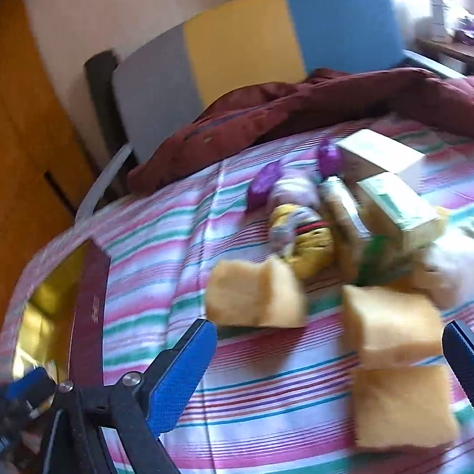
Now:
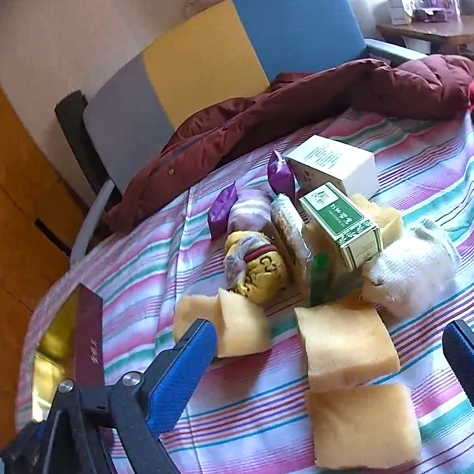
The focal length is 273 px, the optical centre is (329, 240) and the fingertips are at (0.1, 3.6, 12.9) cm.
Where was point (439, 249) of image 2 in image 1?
out of view
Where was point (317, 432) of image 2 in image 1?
[362, 410]
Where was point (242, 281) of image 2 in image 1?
[290, 253]
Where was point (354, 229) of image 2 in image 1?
[416, 216]
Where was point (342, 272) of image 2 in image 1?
[394, 256]
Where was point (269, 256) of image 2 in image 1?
[321, 231]
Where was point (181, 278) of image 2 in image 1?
[208, 246]
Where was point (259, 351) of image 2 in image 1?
[297, 326]
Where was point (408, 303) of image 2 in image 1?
[455, 293]
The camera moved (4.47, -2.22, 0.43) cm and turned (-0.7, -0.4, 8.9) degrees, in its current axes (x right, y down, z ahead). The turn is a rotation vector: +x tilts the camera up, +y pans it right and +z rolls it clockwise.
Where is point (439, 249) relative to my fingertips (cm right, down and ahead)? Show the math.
In image 1: out of view, so can't triangulate
Depth by eye ~ 18.9 cm
Right of the camera ~ 8.1 cm
Down from the camera ~ 0.7 cm
Offset = (right, down, depth) - fingertips = (8.1, 0.7, 18.9) - (0.1, 3.6, 12.9) = (8.0, -2.9, 6.0) cm
Would the fingertips close on that exact spot? no
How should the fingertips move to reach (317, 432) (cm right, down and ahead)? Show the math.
In image 1: (362, 410)
Lens distortion: too large to triangulate
Depth by eye ~ 14.1 cm
Right of the camera ~ -0.8 cm
Down from the camera ~ 12.1 cm
Offset = (right, down, depth) - fingertips = (-0.8, 12.1, 14.1) - (0.1, 3.6, 12.9) = (-0.9, 8.5, 1.2) cm
Would the fingertips close on that exact spot? no
